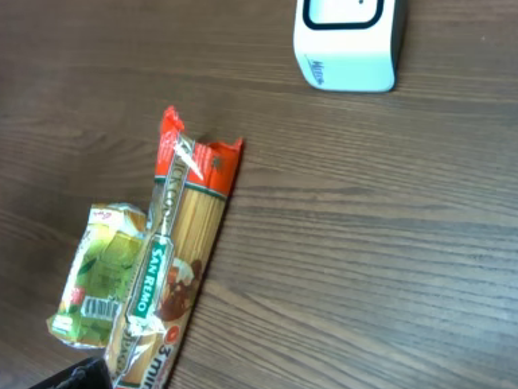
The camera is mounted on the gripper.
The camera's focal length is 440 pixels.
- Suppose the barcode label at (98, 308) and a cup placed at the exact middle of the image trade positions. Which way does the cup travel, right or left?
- Left.
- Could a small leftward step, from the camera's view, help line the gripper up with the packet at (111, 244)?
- Yes.
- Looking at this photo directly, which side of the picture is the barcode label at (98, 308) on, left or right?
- Left.
